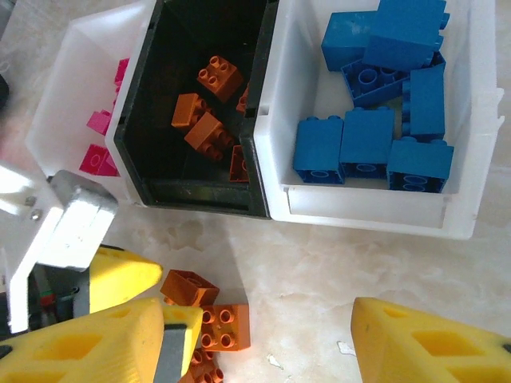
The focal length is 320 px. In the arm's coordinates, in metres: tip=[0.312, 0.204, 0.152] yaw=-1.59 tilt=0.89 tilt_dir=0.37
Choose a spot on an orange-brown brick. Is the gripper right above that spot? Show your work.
Orange-brown brick: pixel (226, 323)
Spot straight below the gripper: (344, 309)
Offset right in the image ≈ -0.080 m
Offset up in the image ≈ -0.009 m
Image right, in the arm's axes = (cos(yaw), sin(yaw)) = (cos(-1.59), sin(-1.59)) = (-0.019, -1.000)
Image up, in the arm's axes = (-sin(yaw), cos(yaw)) = (1.000, -0.019)
Move = offset right × image right + offset up × image up = -0.080 × (-0.019, -1.000) + (-0.009) × (1.000, -0.019) = (-0.007, 0.080) m
Target = tip + move = (0.312, 0.204) + (-0.007, 0.080) = (0.305, 0.284) m
Length of the move = √((-0.007)² + 0.080²) = 0.080 m
Lined up (within 0.02 m)? 0.080 ≥ 0.02, so no
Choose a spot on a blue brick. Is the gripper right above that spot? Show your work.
Blue brick: pixel (318, 136)
Spot straight below the gripper: (344, 309)
Offset right in the image ≈ 0.000 m
Offset up in the image ≈ 0.115 m
Image right, in the arm's axes = (cos(yaw), sin(yaw)) = (cos(-1.59), sin(-1.59)) = (-0.019, -1.000)
Image up, in the arm's axes = (-sin(yaw), cos(yaw)) = (1.000, -0.019)
Move = offset right × image right + offset up × image up = 0.000 × (-0.019, -1.000) + 0.115 × (1.000, -0.019) = (0.115, -0.002) m
Target = tip + move = (0.312, 0.204) + (0.115, -0.002) = (0.427, 0.202) m
Length of the move = √(0.115² + (-0.002)²) = 0.115 m
Lined up (within 0.02 m)? 0.115 ≥ 0.02, so no
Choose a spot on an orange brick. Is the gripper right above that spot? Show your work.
Orange brick: pixel (184, 289)
Spot straight below the gripper: (344, 309)
Offset right in the image ≈ -0.109 m
Offset up in the image ≈ 0.015 m
Image right, in the arm's axes = (cos(yaw), sin(yaw)) = (cos(-1.59), sin(-1.59)) = (-0.019, -1.000)
Image up, in the arm's axes = (-sin(yaw), cos(yaw)) = (1.000, -0.019)
Move = offset right × image right + offset up × image up = -0.109 × (-0.019, -1.000) + 0.015 × (1.000, -0.019) = (0.017, 0.109) m
Target = tip + move = (0.312, 0.204) + (0.017, 0.109) = (0.329, 0.313) m
Length of the move = √(0.017² + 0.109²) = 0.110 m
Lined up (within 0.02 m)? 0.110 ≥ 0.02, so no
